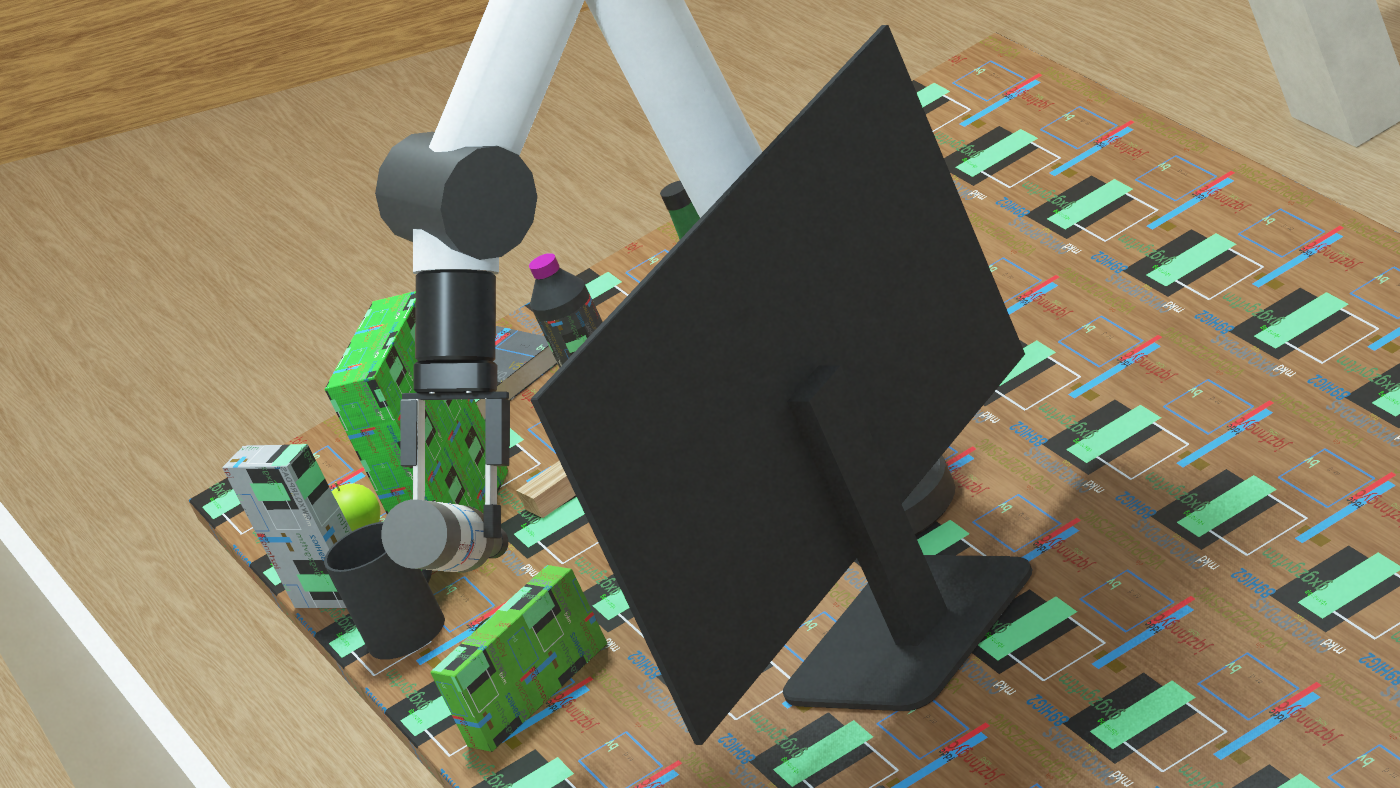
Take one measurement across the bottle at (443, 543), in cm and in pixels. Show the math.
Real size ≈ 5.8 cm
Endpoints: (441, 570), (448, 504)
Apparent size = sqrt((448 - 441)^2 + (570 - 504)^2) = 66 px
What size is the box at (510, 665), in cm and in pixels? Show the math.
Real size ≈ 17.7 cm
Endpoints: (453, 718), (585, 597)
Apparent size = sqrt((585 - 453)^2 + (718 - 597)^2) = 179 px
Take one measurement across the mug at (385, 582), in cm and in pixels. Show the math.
Real size ≈ 13.7 cm
Endpoints: (358, 528), (419, 648)
Apparent size = sqrt((419 - 358)^2 + (648 - 528)^2) = 135 px
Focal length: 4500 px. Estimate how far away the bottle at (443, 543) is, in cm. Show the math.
Depth = focal length * real size / apparent size = 4500 * 5.8 / 66 = 395.5 cm
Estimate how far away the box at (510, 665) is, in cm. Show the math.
Depth = focal length * real size / apparent size = 4500 * 17.7 / 179 = 445.0 cm
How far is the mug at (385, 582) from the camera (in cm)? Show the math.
Depth = focal length * real size / apparent size = 4500 * 13.7 / 135 = 456.7 cm
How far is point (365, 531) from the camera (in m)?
4.457
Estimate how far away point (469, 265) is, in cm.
399.0
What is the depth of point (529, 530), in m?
4.555
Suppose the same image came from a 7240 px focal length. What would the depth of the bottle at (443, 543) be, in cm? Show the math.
Depth = focal length * real size / apparent size = 7240 * 5.8 / 66 = 636.2 cm
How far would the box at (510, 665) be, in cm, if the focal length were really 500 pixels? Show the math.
Depth = focal length * real size / apparent size = 500 * 17.7 / 179 = 49.4 cm
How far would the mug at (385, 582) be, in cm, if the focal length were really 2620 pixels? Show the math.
Depth = focal length * real size / apparent size = 2620 * 13.7 / 135 = 265.9 cm
